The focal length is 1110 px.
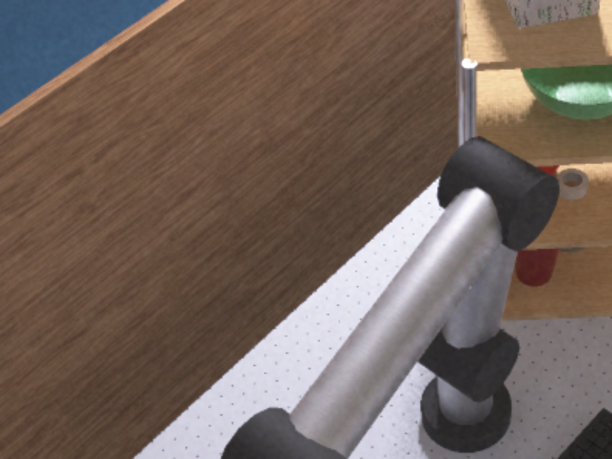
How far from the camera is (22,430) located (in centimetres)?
186.0

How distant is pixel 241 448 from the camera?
3.826 feet

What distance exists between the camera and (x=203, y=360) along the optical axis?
2.166 meters

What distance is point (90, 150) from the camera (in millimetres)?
1694

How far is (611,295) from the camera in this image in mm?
1776

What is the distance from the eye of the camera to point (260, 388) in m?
1.753

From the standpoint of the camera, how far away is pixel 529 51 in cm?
140.8
